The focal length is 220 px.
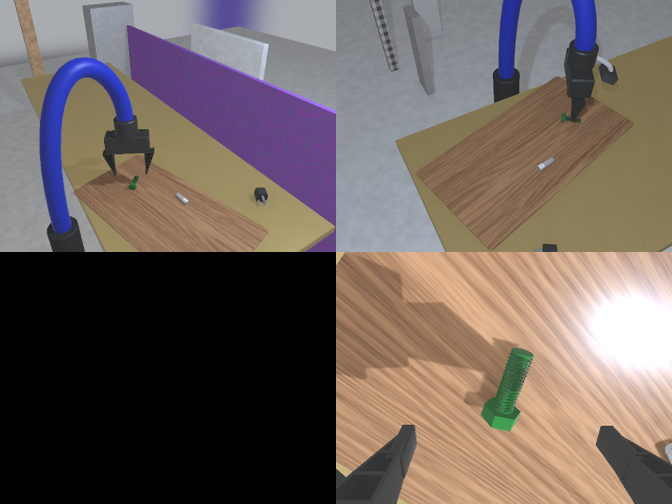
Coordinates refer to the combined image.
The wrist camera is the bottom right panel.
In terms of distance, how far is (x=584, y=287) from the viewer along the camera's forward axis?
0.151m

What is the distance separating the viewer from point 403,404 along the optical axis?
0.569 ft

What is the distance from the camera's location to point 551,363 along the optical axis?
174 millimetres

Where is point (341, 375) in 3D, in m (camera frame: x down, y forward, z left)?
(-0.002, 0.155, 0.123)

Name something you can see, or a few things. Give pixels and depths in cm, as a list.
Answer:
- bolt (508,392): 15.8 cm

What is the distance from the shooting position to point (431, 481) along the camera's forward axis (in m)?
0.217

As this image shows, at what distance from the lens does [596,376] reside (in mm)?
184

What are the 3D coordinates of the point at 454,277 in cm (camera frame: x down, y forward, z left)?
(-6.3, 13.7, 3.1)

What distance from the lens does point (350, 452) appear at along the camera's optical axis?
189 millimetres

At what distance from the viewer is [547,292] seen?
150mm

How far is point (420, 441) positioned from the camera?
7.58 inches
